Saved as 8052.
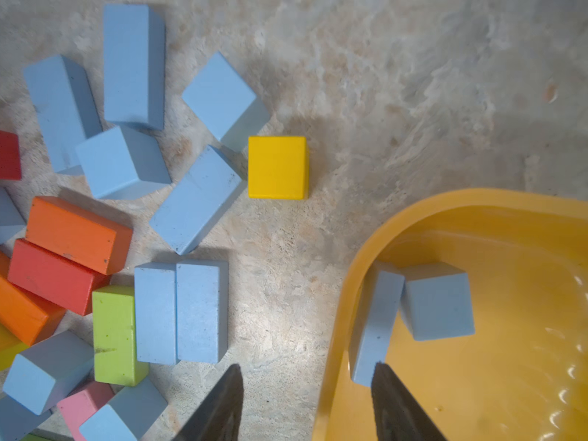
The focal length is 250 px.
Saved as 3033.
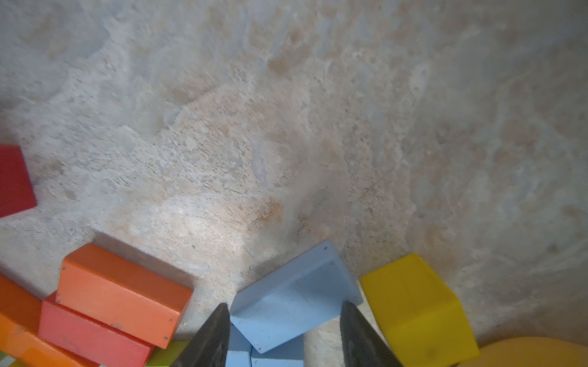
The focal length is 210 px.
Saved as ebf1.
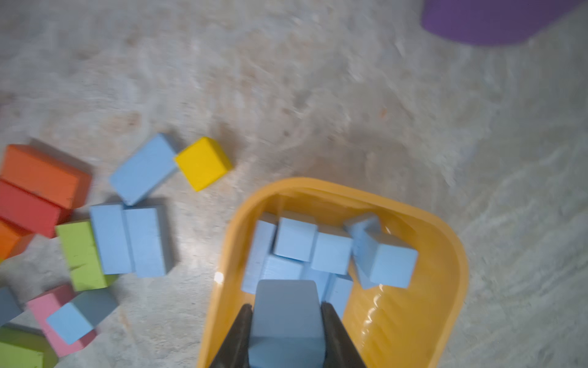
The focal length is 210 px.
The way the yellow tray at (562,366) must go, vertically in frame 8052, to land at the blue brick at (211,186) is up.
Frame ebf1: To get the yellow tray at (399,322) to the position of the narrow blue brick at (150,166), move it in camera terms 21.7 cm left, 12.8 cm up and 0.5 cm back.
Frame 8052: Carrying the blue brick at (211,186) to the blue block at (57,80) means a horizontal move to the left in the frame.
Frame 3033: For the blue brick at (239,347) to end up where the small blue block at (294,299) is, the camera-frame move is 3.0 cm right, 3.3 cm up and 1.7 cm back.
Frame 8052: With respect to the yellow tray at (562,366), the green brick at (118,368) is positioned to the left in the frame.
